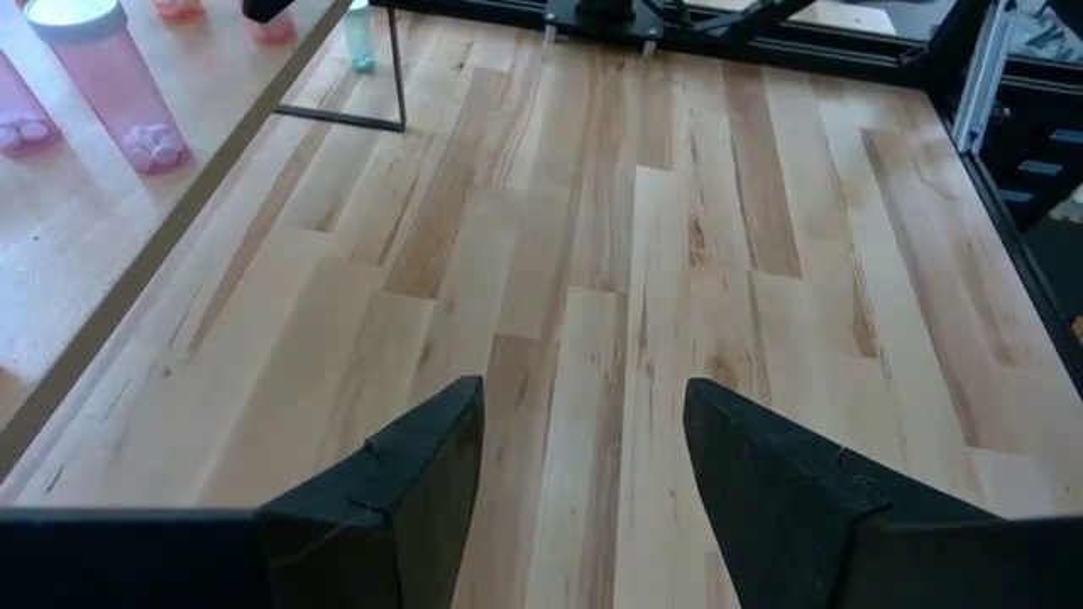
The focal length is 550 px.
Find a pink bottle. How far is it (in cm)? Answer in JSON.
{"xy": [98, 60], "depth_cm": 18.7}
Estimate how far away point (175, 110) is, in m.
0.245
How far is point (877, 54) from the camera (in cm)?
59.3
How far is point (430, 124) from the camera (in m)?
0.487
